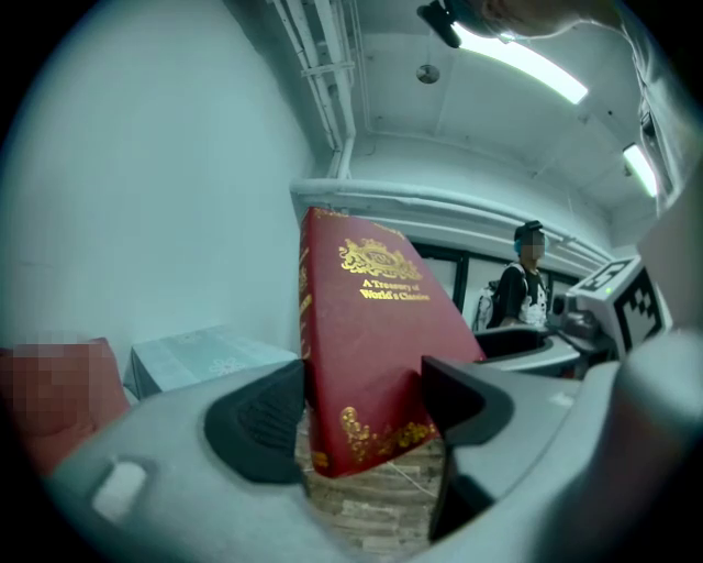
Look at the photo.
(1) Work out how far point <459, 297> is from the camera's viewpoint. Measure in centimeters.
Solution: 197.3
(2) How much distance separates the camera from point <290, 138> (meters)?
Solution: 1.273
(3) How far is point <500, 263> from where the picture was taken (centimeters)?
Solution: 193.1
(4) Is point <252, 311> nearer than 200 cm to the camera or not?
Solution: yes
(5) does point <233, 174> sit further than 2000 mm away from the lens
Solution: no
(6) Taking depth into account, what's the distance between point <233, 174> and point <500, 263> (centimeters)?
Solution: 313.8
